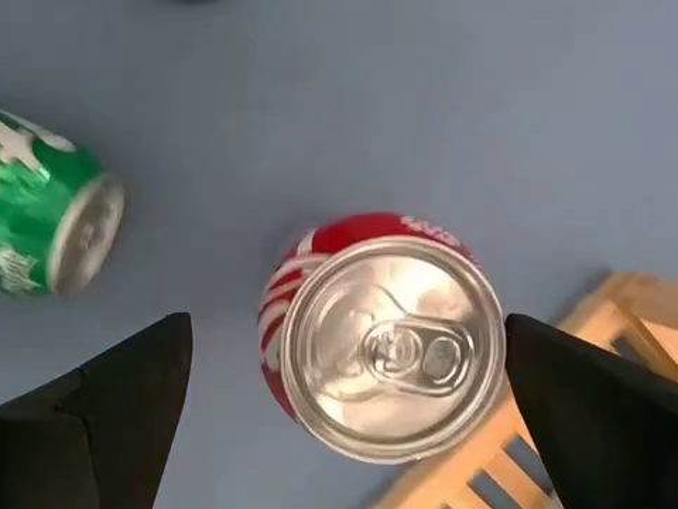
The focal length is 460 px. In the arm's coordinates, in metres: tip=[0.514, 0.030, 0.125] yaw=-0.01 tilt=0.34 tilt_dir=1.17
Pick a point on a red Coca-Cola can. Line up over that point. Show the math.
Red Coca-Cola can: pixel (380, 324)
Where the gripper would land: (347, 332)
Gap right in the image ≈ 0.008 m
Gap up in the image ≈ 0.002 m
Image right, in the arm's axes = (cos(yaw), sin(yaw)) = (cos(-0.01), sin(-0.01)) = (1.000, -0.010)
Image up, in the arm's axes = (-sin(yaw), cos(yaw)) = (0.010, 1.000)
Move = gap right × image right + gap up × image up = 0.008 × (1.000, -0.010) + 0.002 × (0.010, 1.000) = (0.008, 0.002) m
Goal = tip + move = (0.514, 0.030) + (0.008, 0.002) = (0.522, 0.032) m
Distance to move = √(0.008² + 0.002²) = 0.008 m
Lined up already (within 0.02 m)? 0.008 < 0.02, so yes
